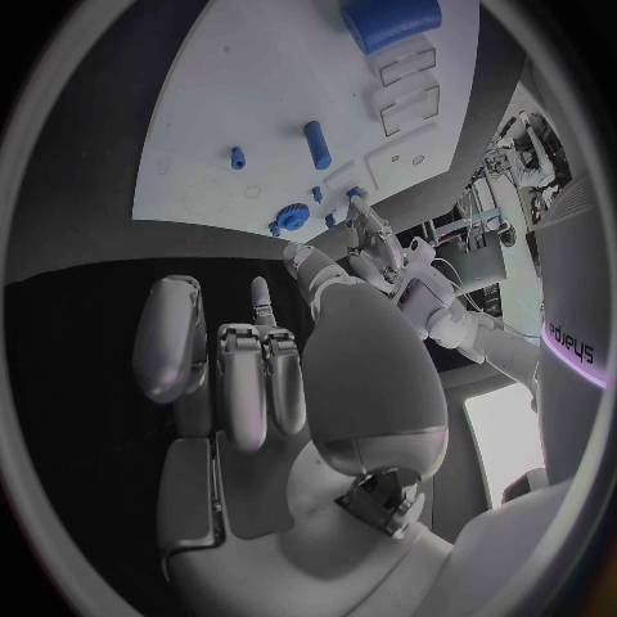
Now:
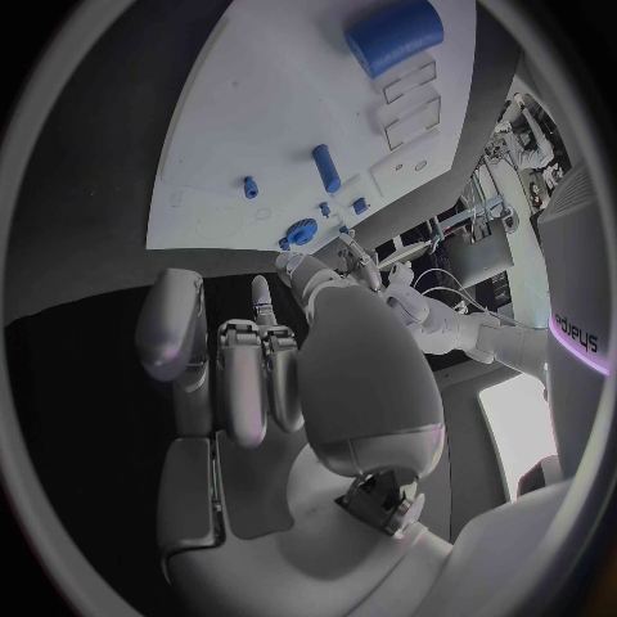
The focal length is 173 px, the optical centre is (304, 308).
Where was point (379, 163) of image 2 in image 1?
[375, 152]
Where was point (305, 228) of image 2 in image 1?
[296, 212]
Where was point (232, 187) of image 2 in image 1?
[219, 157]
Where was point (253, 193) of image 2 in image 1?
[240, 164]
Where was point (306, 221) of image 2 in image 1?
[297, 206]
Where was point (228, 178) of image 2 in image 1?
[216, 147]
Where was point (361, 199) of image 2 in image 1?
[355, 189]
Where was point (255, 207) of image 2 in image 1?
[244, 183]
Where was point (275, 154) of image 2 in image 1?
[265, 127]
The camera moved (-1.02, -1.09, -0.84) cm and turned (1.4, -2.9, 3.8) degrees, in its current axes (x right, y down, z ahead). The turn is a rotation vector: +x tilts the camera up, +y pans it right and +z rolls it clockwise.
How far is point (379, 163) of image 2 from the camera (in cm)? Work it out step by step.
Same point in image 1: (375, 152)
Lens distortion: too large to triangulate
Depth by eye ≈ 19.7 cm
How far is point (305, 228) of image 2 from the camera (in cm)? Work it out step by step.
Same point in image 1: (296, 212)
Lens distortion: too large to triangulate
Depth by eye ≈ 28.8 cm
